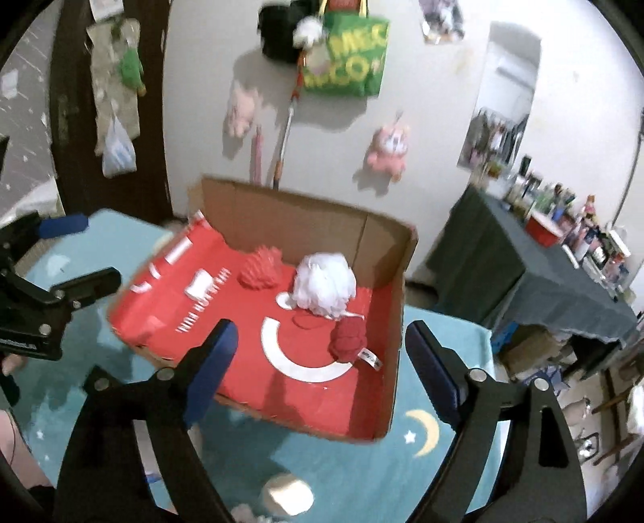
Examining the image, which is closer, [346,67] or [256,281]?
[256,281]

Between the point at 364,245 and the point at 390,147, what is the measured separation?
0.770 metres

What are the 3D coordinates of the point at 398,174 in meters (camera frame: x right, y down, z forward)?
(0.352, -0.369, 1.039)

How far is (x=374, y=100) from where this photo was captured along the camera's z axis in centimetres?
93.0

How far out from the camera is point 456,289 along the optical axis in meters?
0.903

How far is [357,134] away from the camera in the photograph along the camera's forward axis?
104.8 centimetres

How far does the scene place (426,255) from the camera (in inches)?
51.98

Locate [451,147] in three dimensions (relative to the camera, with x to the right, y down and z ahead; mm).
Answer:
(603, -504, 948)

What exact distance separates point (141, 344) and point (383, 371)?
1.044 feet

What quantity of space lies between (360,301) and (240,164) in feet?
3.926

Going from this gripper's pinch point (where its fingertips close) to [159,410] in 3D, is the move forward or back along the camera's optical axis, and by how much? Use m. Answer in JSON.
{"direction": "back", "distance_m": 0.079}

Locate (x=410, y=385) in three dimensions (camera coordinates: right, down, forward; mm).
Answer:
(122, 173, 288)

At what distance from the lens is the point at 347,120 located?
101.6 cm

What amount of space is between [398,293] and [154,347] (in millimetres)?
343

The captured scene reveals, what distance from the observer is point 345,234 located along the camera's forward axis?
0.368 meters

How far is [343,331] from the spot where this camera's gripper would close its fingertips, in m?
0.196

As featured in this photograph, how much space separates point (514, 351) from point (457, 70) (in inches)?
55.12

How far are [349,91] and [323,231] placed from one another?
2.456 feet

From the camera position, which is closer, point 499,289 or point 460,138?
point 499,289

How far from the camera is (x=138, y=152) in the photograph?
3.642 ft

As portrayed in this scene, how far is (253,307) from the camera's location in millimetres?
351

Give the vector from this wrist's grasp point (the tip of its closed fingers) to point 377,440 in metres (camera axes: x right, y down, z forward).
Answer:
(0.052, 0.132, 0.049)

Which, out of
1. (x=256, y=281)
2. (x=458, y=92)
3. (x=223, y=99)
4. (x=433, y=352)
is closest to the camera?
(x=433, y=352)

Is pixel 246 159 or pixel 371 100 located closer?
pixel 371 100

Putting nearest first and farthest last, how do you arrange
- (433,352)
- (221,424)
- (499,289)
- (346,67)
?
(433,352), (221,424), (499,289), (346,67)

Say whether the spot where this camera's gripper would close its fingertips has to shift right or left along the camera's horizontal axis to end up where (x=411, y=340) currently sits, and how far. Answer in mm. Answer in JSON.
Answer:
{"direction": "right", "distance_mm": 39}

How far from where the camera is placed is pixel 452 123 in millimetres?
881
